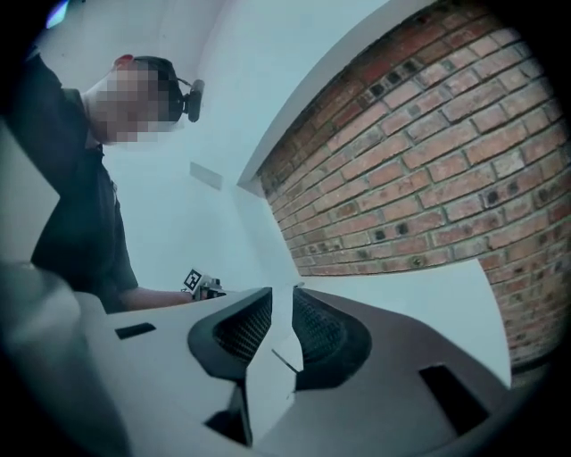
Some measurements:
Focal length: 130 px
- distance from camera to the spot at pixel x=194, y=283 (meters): 0.318
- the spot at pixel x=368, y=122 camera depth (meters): 0.318
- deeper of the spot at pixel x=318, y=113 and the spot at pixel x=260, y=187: spot at pixel x=260, y=187
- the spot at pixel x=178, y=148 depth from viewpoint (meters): 0.759
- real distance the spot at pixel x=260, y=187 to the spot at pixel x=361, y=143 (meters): 0.621
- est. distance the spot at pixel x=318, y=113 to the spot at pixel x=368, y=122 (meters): 0.195
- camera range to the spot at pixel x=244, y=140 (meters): 0.564
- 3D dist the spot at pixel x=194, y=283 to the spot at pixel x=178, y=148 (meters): 0.981
